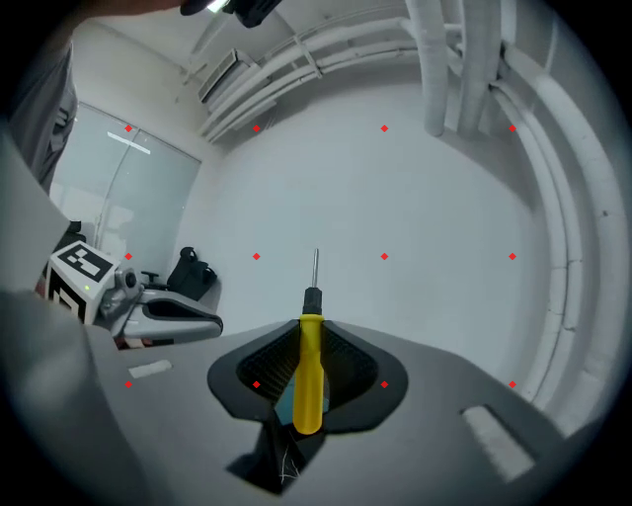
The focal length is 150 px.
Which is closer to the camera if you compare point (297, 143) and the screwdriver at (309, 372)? The screwdriver at (309, 372).
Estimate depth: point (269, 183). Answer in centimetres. ~114.5 centimeters.
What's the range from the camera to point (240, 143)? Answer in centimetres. ~172.0 centimeters.
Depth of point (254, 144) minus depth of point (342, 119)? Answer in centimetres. ~56.0 centimeters.
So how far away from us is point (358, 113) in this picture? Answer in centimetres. ~86.5 centimeters.
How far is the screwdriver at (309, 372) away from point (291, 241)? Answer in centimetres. ~83.5 centimeters.
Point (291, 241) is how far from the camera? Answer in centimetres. ~90.4 centimeters.
